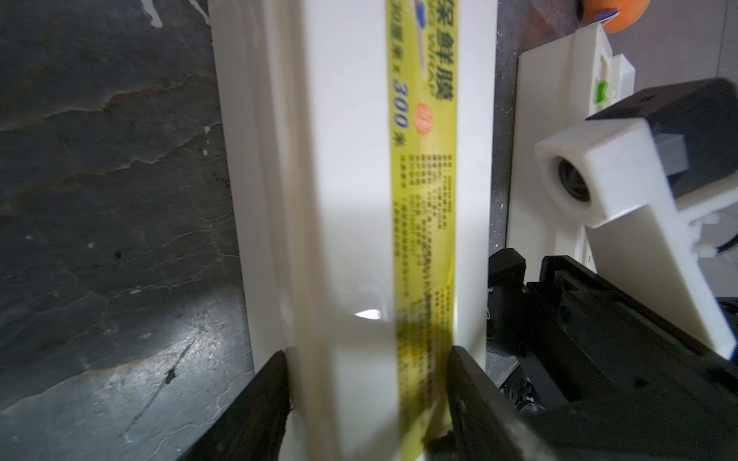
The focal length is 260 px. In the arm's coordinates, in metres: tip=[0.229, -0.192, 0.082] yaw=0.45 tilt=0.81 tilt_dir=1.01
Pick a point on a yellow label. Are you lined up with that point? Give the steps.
Yellow label: at (421, 21)
Spot straight below the gripper: (368, 366)
Offset right in the image ~ -0.005 m (as if seen from straight overhead; perspective puts the point's pixel right of the landing spot)
Offset up in the image ~ 0.101 m
Image right, in the arm's axes = (cos(yaw), sin(yaw)) = (cos(0.45), sin(0.45)) = (0.900, 0.435)
Image up, in the arm's axes = (-sin(yaw), cos(yaw)) = (-0.435, 0.900)
Move = offset right * image right + offset up * image up = -0.005 * (0.900, 0.435) + 0.101 * (-0.435, 0.900) = (-0.048, 0.089) m
Goal = tip + move = (0.229, -0.192) + (-0.048, 0.089) = (0.181, -0.103) m
Distance to move = sqrt((-0.048)**2 + 0.089**2) = 0.101 m
Lined up (within 0.02 m)? 0.101 >= 0.02, so no
